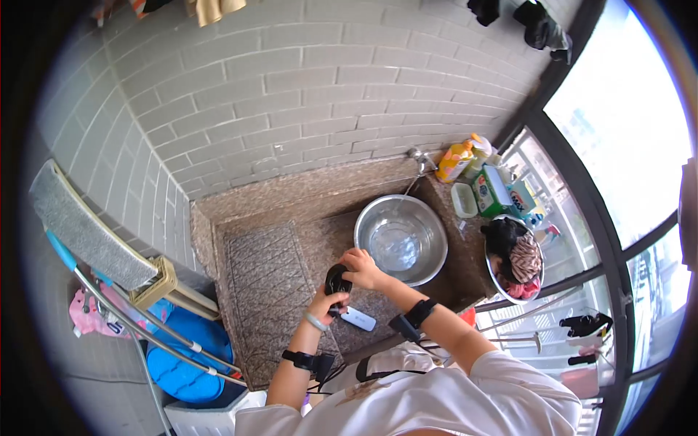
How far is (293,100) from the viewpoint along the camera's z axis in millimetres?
423

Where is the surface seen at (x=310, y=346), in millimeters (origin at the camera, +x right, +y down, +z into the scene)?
(-99, 279, 405)

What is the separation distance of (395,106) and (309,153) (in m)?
0.265

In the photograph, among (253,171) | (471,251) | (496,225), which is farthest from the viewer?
(471,251)

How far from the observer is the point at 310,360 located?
37.9 cm

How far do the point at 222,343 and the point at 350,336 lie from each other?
487 millimetres

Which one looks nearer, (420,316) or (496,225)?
(420,316)

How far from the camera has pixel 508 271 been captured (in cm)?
64.1

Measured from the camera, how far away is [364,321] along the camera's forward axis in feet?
2.462

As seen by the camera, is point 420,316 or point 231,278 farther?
point 231,278

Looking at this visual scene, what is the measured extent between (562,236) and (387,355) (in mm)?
849

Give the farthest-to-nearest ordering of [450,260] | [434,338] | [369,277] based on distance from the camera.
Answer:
[450,260]
[369,277]
[434,338]

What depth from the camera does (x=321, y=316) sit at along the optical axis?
44.6 cm

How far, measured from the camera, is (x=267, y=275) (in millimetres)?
690

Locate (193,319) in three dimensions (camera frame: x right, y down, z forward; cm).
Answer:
(-56.6, 36.6, 55.4)

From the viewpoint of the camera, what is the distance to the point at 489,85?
531 mm

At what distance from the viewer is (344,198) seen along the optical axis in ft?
2.822

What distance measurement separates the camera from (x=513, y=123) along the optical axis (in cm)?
72.0

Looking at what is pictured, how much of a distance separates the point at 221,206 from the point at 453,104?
795mm

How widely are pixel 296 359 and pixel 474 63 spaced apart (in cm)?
84.3

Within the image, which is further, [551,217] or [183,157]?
[551,217]

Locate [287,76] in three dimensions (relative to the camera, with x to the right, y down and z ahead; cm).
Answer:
(-13.8, -27.4, 36.5)

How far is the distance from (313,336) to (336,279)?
139mm
